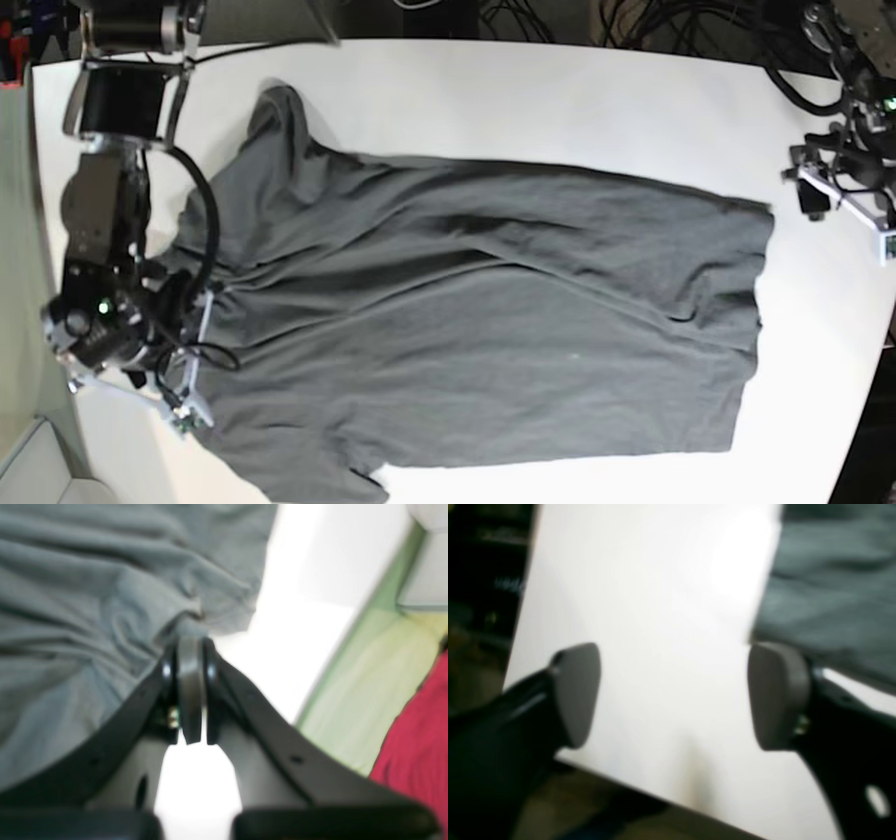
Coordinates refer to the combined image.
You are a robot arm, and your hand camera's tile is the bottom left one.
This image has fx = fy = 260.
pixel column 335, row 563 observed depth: 28.6cm
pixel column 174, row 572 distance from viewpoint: 21.1cm
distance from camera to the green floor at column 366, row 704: 37.2cm
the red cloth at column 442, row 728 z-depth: 48.4cm
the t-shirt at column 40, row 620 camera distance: 17.4cm
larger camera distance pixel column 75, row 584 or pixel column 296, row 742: pixel column 75, row 584
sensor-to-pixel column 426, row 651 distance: 40.4cm
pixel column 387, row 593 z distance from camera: 33.4cm
